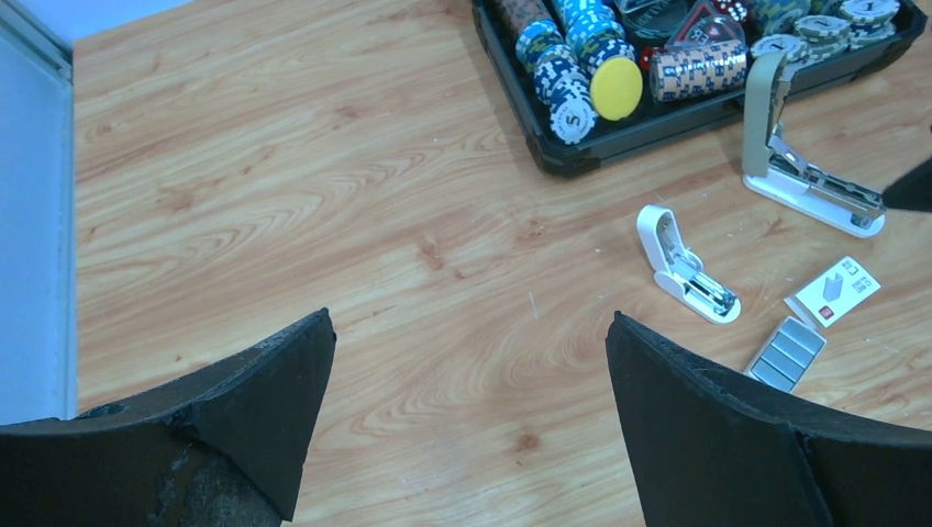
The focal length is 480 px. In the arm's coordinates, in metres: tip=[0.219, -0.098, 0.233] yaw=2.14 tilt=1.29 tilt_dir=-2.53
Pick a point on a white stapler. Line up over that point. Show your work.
White stapler: pixel (680, 277)
Going straight down, the gripper lands at: (509, 407)
Error right in the image ≈ 0.131 m
Error up in the image ≈ 0.091 m
Image right, in the arm's axes = (cos(yaw), sin(yaw)) = (cos(2.14), sin(2.14)) = (-0.539, 0.842)
Image up, in the arm's axes = (-sin(yaw), cos(yaw)) = (-0.842, -0.539)
Move = error right × image right + error up × image up = 0.131 × (-0.539, 0.842) + 0.091 × (-0.842, -0.539) = (-0.147, 0.061) m
Goal = tip + move = (0.219, -0.098) + (-0.147, 0.061) = (0.072, -0.037) m
Length of the move = √((-0.147)² + 0.061²) = 0.159 m
Lined up to begin with (within 0.02 m)? 0.159 ≥ 0.02, so no
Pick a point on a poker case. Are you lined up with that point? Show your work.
Poker case: pixel (662, 123)
Going straight down, the gripper lands at: (509, 407)
Error right in the image ≈ 0.129 m
Error up in the image ≈ 0.212 m
Image right, in the arm's axes = (cos(yaw), sin(yaw)) = (cos(2.14), sin(2.14)) = (-0.539, 0.842)
Image up, in the arm's axes = (-sin(yaw), cos(yaw)) = (-0.842, -0.539)
Move = error right × image right + error up × image up = 0.129 × (-0.539, 0.842) + 0.212 × (-0.842, -0.539) = (-0.248, -0.006) m
Goal = tip + move = (0.219, -0.098) + (-0.248, -0.006) = (-0.029, -0.104) m
Length of the move = √((-0.248)² + (-0.006)²) = 0.248 m
Lined up (within 0.02 m)? 0.248 ≥ 0.02, so no
